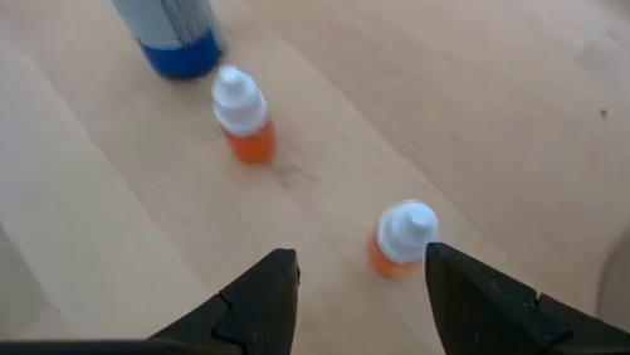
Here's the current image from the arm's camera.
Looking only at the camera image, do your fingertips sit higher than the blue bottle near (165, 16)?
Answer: No.
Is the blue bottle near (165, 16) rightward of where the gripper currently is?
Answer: No.
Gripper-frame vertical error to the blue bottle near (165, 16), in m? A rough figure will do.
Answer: Up: 0.06 m.
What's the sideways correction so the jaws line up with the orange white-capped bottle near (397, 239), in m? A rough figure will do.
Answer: Right: 0.01 m.
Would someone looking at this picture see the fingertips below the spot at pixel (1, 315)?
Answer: No.
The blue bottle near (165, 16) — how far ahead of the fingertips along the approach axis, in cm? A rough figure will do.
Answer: Roughly 7 cm.
